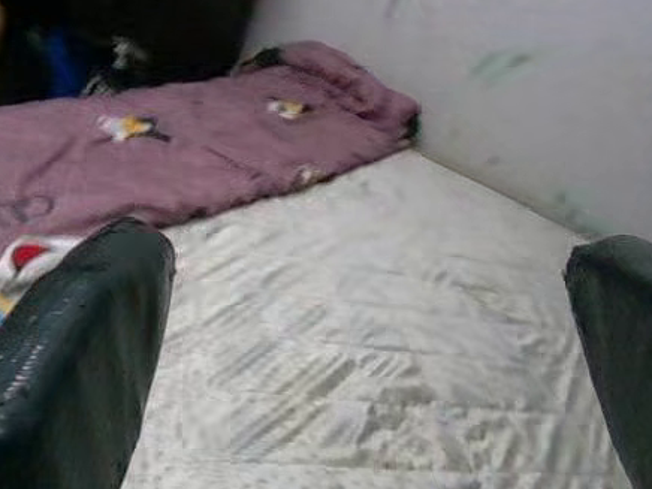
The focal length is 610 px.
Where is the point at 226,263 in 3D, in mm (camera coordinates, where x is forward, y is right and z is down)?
(880, -144, 28)

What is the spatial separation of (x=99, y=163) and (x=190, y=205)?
16.6 centimetres

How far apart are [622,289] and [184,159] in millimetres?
1038

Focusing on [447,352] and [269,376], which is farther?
[447,352]

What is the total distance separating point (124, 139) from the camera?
1064mm

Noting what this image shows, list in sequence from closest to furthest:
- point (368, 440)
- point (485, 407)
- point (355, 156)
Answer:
point (368, 440) < point (485, 407) < point (355, 156)

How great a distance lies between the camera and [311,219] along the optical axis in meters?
1.085

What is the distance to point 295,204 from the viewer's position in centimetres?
111.6

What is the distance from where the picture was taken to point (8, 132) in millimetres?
959

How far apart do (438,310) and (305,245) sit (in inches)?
9.32

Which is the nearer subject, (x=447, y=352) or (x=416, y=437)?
(x=416, y=437)

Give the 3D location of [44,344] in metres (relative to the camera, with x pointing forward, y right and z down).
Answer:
(0.063, -0.029, 0.010)

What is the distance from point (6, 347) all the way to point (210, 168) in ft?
3.394

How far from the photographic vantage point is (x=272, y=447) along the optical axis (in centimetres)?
62.8

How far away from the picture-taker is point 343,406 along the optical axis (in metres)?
0.714

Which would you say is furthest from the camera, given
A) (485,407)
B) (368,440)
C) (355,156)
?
(355,156)

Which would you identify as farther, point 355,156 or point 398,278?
point 355,156

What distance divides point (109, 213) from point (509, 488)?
0.613 meters

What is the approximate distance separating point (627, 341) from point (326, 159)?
1213mm

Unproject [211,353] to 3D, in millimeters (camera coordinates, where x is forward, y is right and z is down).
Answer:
(716, -134, 128)

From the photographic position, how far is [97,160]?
96.4 cm

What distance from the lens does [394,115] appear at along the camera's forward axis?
151.4 cm

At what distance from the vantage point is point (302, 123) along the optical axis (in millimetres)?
1407
